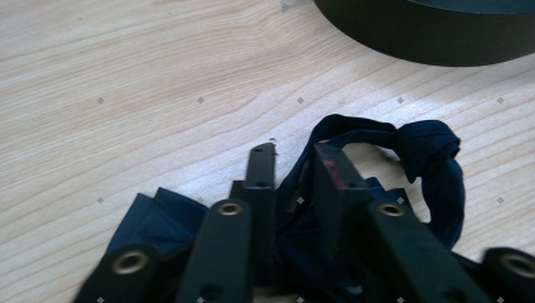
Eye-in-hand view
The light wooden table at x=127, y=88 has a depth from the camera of 14.5cm.
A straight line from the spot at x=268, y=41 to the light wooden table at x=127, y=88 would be 8.0cm long.
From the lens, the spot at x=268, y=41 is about 15.1cm away.
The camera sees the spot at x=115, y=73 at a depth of 15.0cm.
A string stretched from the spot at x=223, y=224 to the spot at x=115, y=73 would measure 12.8cm.
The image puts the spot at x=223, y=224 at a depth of 6.4cm.
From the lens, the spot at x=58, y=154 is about 13.1cm away.
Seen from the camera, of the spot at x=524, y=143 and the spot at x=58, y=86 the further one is the spot at x=58, y=86.
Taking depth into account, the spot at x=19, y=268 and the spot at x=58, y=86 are 9.3cm apart.
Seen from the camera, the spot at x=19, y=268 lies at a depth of 11.0cm.
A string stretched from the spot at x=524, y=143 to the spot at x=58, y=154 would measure 21.1cm.
